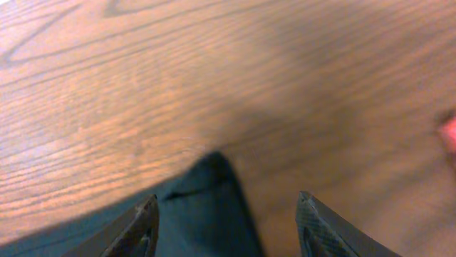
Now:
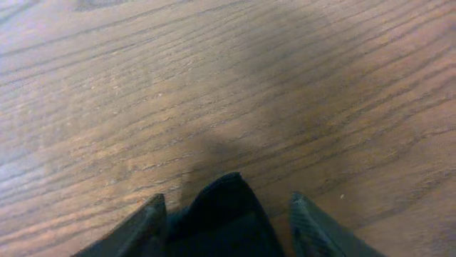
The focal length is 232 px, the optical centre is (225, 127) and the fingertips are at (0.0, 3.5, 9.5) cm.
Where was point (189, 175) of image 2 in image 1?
[188, 152]
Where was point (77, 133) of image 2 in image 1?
[106, 118]
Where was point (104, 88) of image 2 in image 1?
[126, 84]
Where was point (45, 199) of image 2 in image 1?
[85, 167]
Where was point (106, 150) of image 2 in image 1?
[127, 132]
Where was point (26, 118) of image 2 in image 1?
[68, 106]
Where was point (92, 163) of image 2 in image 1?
[117, 141]
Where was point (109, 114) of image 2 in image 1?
[130, 104]
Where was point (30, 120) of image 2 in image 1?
[72, 107]
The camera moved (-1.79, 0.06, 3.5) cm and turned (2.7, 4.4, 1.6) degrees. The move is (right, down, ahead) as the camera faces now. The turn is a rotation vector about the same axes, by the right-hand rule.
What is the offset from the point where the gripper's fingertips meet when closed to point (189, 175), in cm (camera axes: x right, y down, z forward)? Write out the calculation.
In image 1: (188, 152)
Lens distortion: small
With the camera's turn undone = (188, 152) rotated by (-2.7, -4.4, -1.6) degrees = (170, 165)
Disparity in x = 170 - 189 = -19 px
Pixels from centre = 170 - 225 = -55 px
Depth = (focal length · move right - pixels from centre · move ahead) / disparity = (232 · (-1.79) - (-55) · 3.5) / (-19) = (-415.28 - (-192.5)) / (-19) = -222.78 / (-19) = 11.7 cm
Right of the camera = (x - centre x) · depth / focal length = (189 - 225) · 11.7 / 232 = -1.8 cm
Down from the camera = (y - centre y) · depth / focal length = (175 - 127) · 11.7 / 232 = 2.4 cm
From the fingertips = (right, down, depth) - fingertips = (-1.8, 2.4, 11.7) - (0.0, 3.5, 9.5) = (-1.8, -1.1, 2.2) cm
Would the fingertips close on that exact spot? no
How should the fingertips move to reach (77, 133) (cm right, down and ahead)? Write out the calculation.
In image 1: (106, 118)
Lens distortion: small
With the camera's turn undone = (106, 118) rotated by (-2.7, -4.4, -1.6) degrees = (83, 133)
Disparity in x = 83 - 77 = 6 px, too small to triangulate
Estimated depth ≈ 14.1 cm
Right of the camera = (x - centre x) · depth / focal length = (77 - 225) · 14.1 / 232 = -9.0 cm
Down from the camera = (y - centre y) · depth / focal length = (133 - 127) · 14.1 / 232 = 0.4 cm
From the fingertips = (right, down, depth) - fingertips = (-9.0, 0.4, 14.1) - (0.0, 3.5, 9.5) = (-9.0, -3.1, 4.6) cm
Would the fingertips close on that exact spot? no
